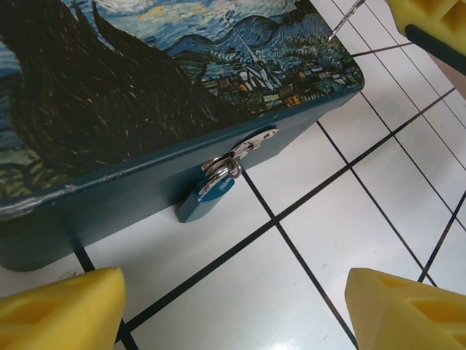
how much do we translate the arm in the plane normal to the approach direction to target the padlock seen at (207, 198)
Left 0.012 metres, then up 0.006 metres
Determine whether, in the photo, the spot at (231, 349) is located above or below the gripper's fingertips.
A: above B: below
B
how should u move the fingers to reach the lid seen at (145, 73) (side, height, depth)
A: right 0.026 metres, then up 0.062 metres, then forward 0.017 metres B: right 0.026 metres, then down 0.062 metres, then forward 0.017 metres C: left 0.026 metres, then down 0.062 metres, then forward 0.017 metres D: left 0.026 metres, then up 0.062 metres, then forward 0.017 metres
D
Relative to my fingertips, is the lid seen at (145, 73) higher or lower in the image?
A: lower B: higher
B
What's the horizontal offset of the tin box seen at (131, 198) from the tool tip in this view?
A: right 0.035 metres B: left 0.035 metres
B
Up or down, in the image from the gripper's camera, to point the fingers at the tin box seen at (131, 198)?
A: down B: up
B
